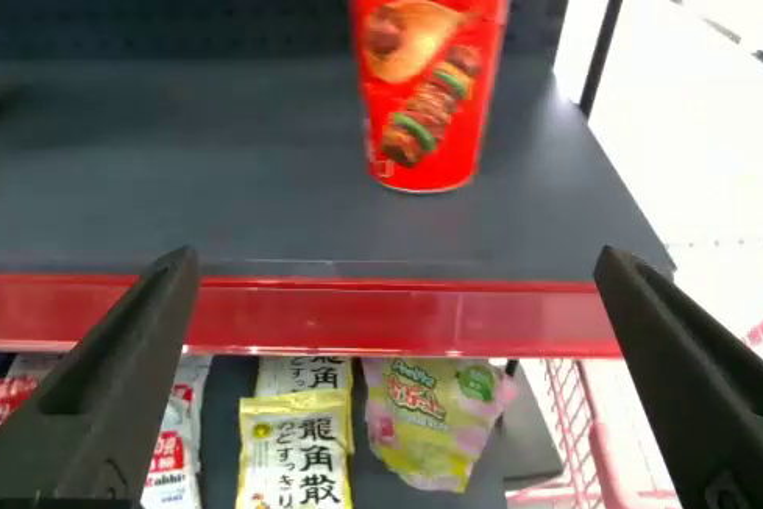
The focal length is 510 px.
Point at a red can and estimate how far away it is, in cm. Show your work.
Location: (428, 41)
Edges: (364, 96), (489, 96)
Size in the image = 489 − 364 = 125 px
Actual size ≈ 6.3 cm
Distance = focal length × actual size ÷ size in the image = 510 × 6.3 ÷ 125 = 25.7 cm
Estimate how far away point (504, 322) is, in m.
0.244
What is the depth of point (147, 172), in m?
0.313
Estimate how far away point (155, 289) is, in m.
0.108
